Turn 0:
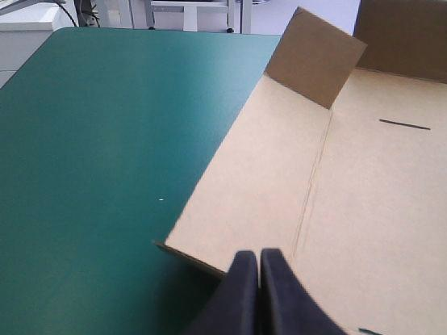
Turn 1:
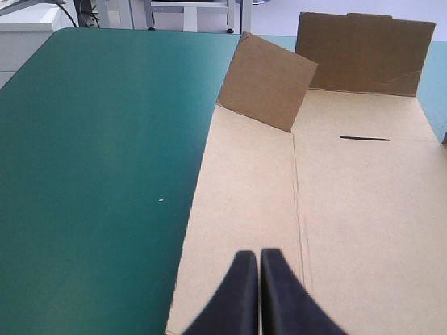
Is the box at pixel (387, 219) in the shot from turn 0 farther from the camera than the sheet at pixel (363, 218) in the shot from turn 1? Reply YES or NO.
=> NO.
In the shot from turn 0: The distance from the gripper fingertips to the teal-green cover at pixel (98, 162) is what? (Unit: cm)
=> 35.7 centimetres.
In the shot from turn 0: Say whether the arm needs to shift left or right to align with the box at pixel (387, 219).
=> Right.
